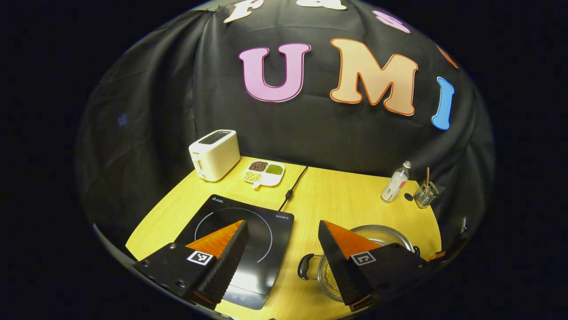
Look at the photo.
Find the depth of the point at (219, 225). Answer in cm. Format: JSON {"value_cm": 30}
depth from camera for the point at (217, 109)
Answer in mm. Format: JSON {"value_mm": 613}
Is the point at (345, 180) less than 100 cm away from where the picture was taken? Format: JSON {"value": true}
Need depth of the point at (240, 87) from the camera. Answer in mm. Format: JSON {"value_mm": 525}
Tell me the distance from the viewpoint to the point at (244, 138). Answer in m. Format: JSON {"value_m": 0.65}
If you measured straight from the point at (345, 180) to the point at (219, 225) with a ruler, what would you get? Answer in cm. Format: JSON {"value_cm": 49}
